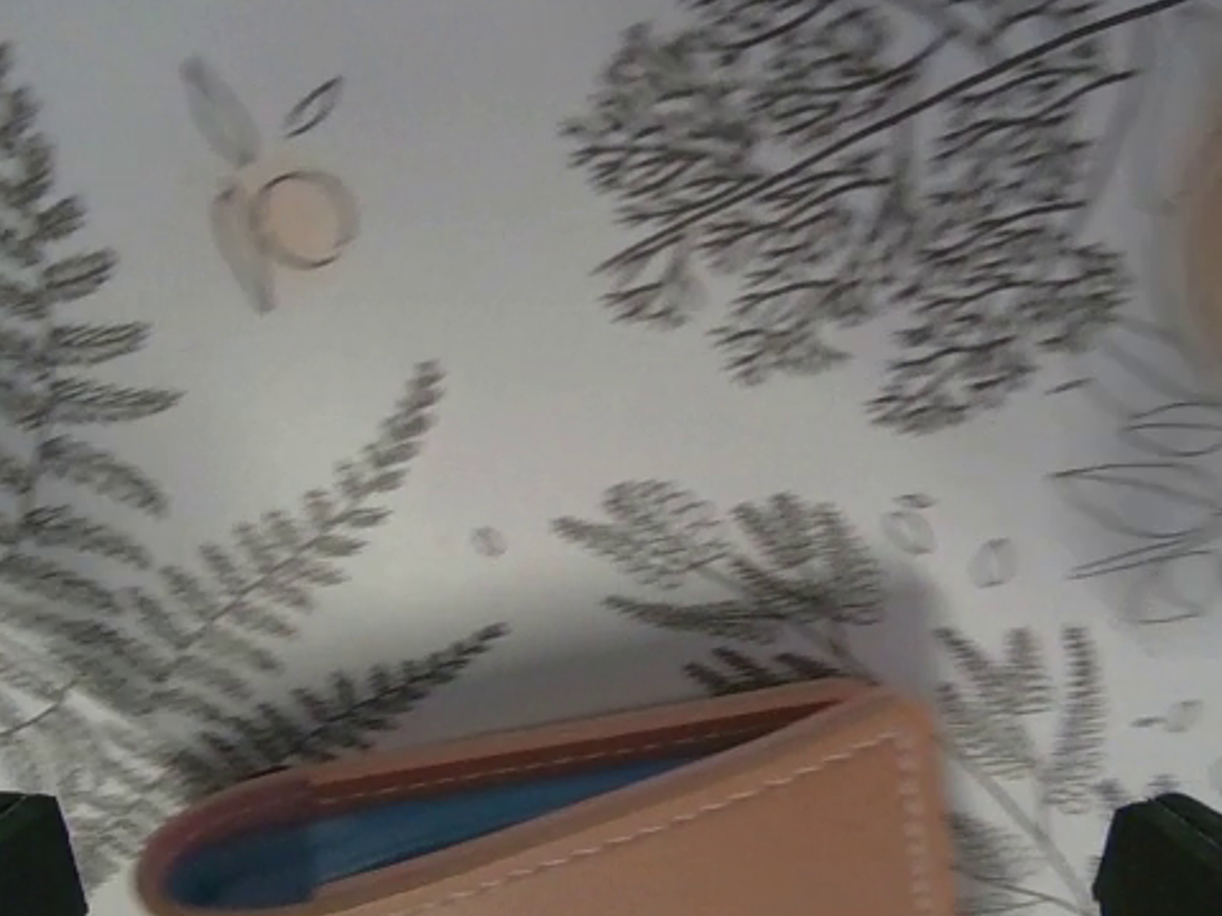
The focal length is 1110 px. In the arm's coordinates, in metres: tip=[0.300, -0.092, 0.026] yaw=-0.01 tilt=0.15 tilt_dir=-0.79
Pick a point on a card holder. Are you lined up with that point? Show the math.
Card holder: at (631, 889)
Spot straight below the gripper: (585, 799)
Offset right in the image: about 0.004 m
Offset up in the image: about -0.010 m
Image right, in the arm's axes = (cos(yaw), sin(yaw)) = (cos(-0.01), sin(-0.01)) = (1.000, -0.010)
Image up, in the arm's axes = (-sin(yaw), cos(yaw)) = (0.010, 1.000)
Move = offset right * image right + offset up * image up = 0.004 * (1.000, -0.010) + (-0.010) * (0.010, 1.000) = (0.004, -0.010) m
Target = tip + move = (0.300, -0.092) + (0.004, -0.010) = (0.304, -0.102) m
Distance to move = sqrt(0.004^2 + (-0.010)^2) = 0.011 m
Lined up (within 0.02 m)? 0.011 < 0.02, so yes
